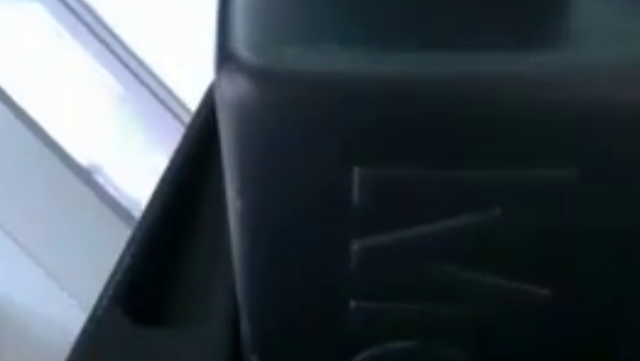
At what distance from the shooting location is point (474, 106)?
0.056m

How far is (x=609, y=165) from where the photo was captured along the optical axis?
2.33 inches

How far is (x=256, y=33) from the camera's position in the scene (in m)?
0.058

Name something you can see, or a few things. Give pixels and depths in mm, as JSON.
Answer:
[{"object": "bottle", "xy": [449, 168], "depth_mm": 60}]

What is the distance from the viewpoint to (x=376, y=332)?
7.1 cm

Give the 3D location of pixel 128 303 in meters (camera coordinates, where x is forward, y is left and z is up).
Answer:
(0.082, 0.019, -0.012)

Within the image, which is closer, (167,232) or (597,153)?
(597,153)

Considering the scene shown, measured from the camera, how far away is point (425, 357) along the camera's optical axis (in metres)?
0.073

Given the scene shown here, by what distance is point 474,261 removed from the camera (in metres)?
0.066

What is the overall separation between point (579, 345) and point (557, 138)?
2.3 centimetres

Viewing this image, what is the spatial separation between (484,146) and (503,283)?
0.014 m

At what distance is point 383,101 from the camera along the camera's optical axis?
0.056 m

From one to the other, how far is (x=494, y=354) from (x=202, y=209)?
0.037 meters

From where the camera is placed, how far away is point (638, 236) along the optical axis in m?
0.064

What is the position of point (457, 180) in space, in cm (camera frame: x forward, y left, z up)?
(6.0, -1.0, 0.0)

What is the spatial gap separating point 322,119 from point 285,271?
0.052 feet

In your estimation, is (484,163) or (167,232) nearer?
(484,163)
